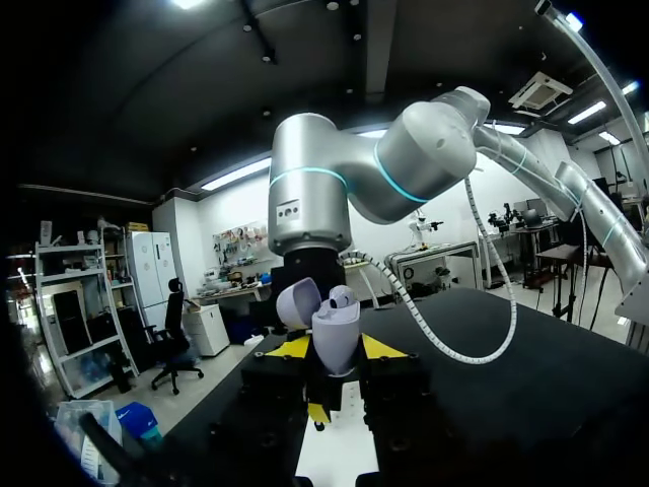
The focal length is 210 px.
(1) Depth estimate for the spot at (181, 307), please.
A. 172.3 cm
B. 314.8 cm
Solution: A. 172.3 cm
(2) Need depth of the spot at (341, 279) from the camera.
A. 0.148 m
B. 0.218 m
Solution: B. 0.218 m
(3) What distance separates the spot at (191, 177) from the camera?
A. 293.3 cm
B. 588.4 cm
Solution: A. 293.3 cm
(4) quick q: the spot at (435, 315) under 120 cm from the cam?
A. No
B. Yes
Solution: B. Yes
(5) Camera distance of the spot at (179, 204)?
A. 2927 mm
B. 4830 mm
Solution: A. 2927 mm
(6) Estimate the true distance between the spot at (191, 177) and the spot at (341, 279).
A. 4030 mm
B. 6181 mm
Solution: A. 4030 mm
